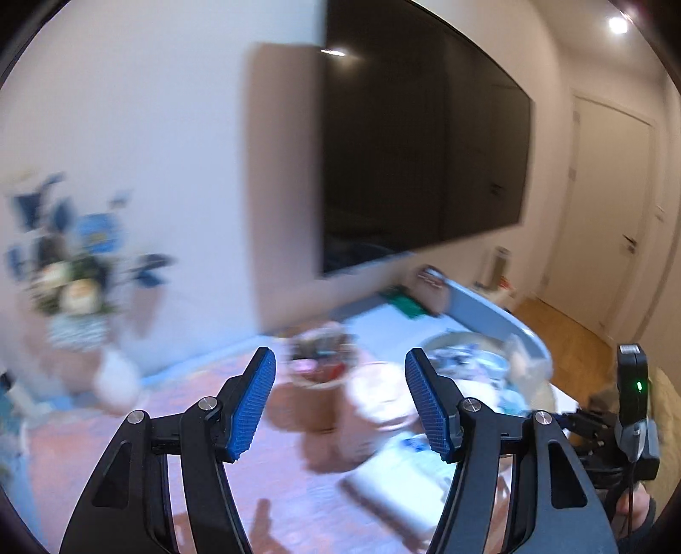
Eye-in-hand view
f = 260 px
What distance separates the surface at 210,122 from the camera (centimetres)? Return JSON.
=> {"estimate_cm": 30.4}
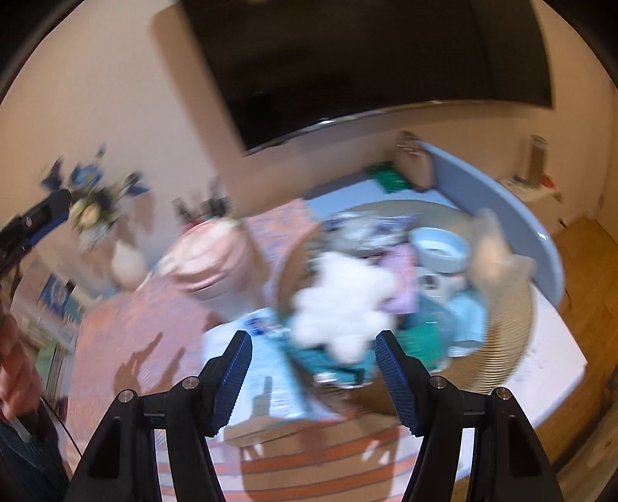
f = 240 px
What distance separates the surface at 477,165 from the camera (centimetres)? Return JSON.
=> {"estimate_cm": 57.7}
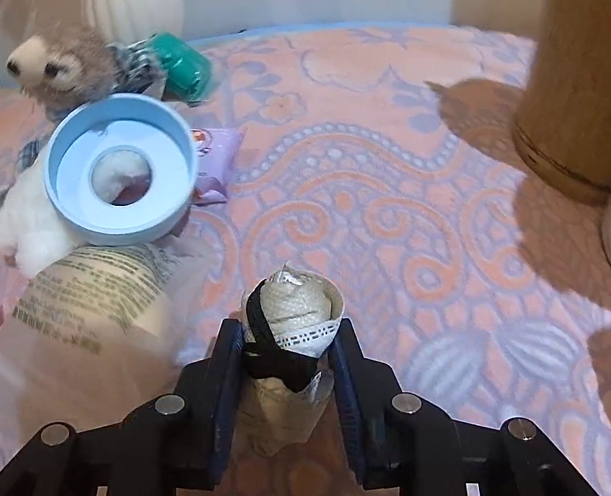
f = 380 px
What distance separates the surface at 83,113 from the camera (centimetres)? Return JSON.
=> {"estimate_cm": 13.8}
